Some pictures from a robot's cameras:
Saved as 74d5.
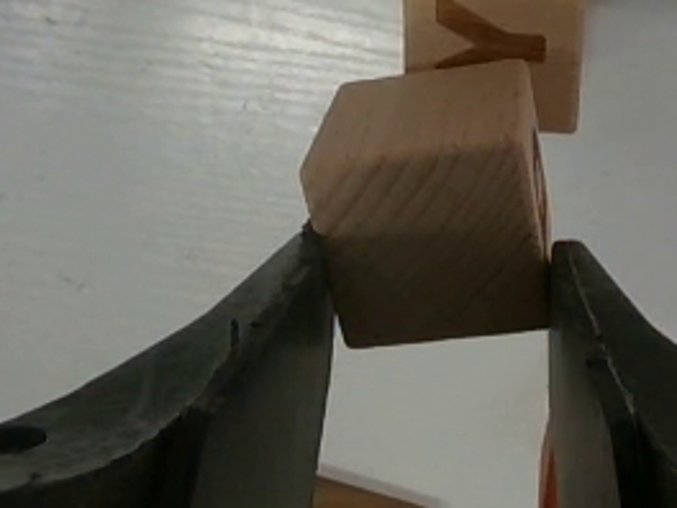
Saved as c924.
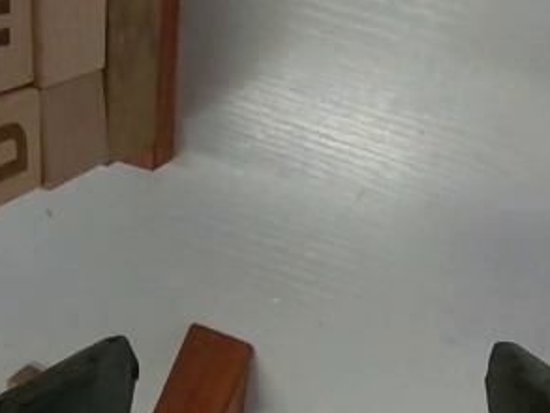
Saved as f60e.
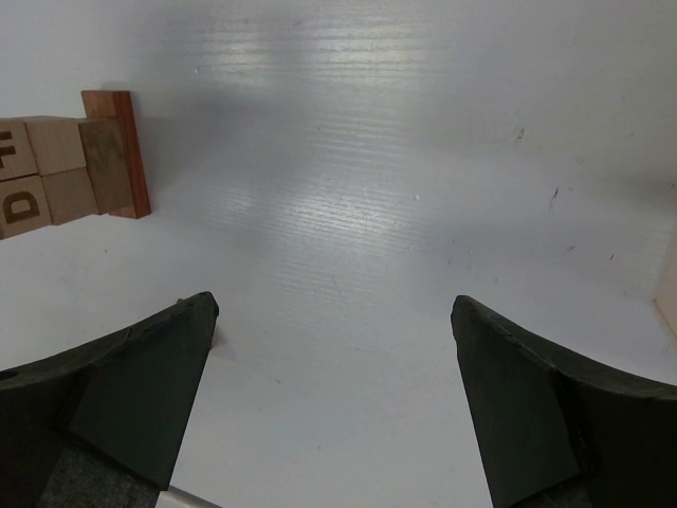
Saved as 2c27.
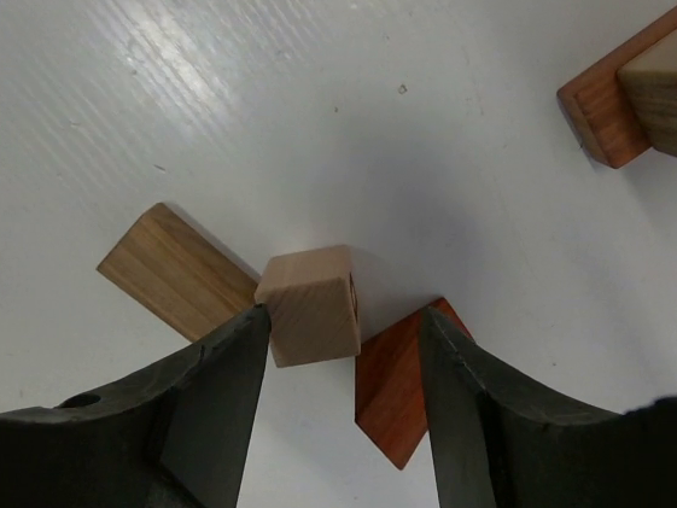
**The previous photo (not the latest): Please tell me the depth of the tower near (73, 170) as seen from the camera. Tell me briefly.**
Estimated at 254 mm.

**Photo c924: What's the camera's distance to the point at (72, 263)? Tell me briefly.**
Approximately 335 mm.

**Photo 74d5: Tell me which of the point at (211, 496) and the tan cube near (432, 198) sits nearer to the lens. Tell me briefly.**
Should be the point at (211, 496).

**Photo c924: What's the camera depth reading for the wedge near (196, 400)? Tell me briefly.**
The depth is 305 mm.

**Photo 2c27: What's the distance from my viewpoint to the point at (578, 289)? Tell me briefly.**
181 mm, roughly.

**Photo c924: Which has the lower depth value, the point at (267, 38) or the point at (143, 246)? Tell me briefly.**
The closer one is the point at (267, 38).

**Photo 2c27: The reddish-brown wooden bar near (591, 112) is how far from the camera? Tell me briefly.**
Close to 142 mm.

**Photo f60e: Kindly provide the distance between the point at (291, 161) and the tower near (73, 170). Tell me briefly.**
Just about 134 mm.

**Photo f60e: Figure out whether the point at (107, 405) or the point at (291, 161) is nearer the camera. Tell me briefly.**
The point at (107, 405) is in front.

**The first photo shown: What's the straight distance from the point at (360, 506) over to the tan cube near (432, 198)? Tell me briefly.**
Roughly 190 mm.

